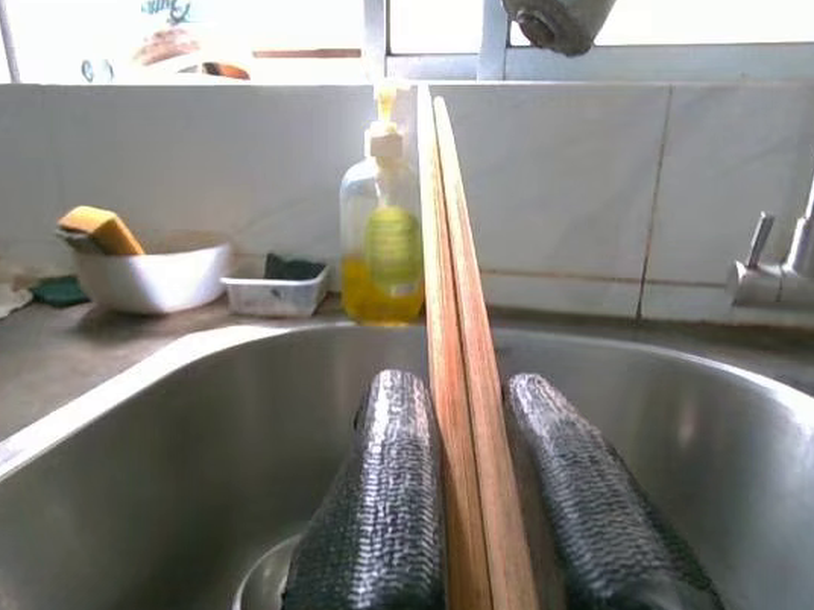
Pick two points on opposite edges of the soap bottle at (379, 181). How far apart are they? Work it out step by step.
Actual size ≈ 18.5 cm
Edge pixels: (378, 87), (383, 324)
Size in pixels = sqrt((383 - 378)^2 + (324 - 87)^2) = 237 px
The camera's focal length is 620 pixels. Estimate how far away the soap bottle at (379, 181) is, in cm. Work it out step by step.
Depth = focal length * actual size / size in pixels = 620 * 18.5 / 237 = 48.4 cm
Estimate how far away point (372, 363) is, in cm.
51.0
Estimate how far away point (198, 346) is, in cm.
45.6
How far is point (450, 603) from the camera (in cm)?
7.1
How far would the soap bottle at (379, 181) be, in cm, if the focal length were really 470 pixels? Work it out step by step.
Depth = focal length * actual size / size in pixels = 470 * 18.5 / 237 = 36.7 cm
